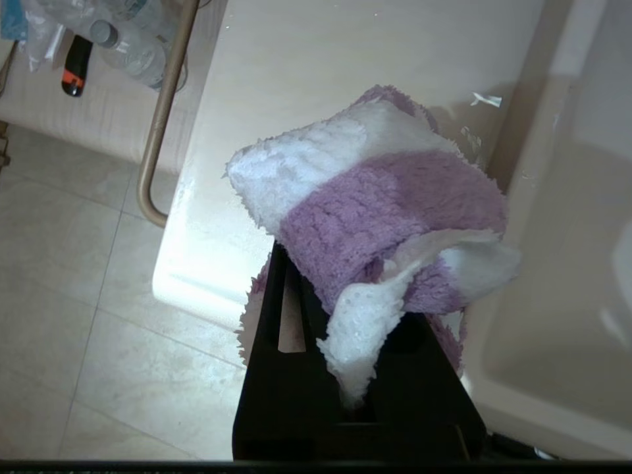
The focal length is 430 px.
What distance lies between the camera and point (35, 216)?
131.3 centimetres

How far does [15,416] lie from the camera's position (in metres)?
1.34

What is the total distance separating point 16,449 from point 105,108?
4.119 feet

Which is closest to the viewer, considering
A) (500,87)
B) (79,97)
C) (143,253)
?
(500,87)

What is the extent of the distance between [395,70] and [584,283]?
0.20m

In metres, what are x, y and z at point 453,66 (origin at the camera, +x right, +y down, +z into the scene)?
(0.093, -0.116, 0.298)

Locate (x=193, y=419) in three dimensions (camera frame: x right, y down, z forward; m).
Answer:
(-0.360, 0.537, 1.228)

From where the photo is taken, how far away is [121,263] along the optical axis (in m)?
1.26

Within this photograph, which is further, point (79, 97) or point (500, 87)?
point (79, 97)

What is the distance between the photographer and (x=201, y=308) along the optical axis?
326 millimetres

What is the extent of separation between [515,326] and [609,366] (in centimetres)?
6.7

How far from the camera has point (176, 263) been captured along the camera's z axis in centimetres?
33.1

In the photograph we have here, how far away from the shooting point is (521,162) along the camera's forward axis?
241mm

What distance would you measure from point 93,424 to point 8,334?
0.42 metres

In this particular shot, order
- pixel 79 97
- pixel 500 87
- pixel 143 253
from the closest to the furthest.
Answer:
pixel 500 87 < pixel 79 97 < pixel 143 253

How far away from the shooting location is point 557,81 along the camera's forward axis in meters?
0.24

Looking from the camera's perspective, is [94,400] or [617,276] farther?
[94,400]

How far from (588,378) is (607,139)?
0.547 feet

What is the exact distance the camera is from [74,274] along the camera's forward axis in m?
1.29

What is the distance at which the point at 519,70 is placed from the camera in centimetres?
29.2

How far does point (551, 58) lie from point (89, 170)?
4.363 ft

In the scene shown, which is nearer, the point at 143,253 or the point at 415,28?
the point at 415,28

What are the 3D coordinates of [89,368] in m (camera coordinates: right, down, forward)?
(-0.709, 0.412, 1.286)
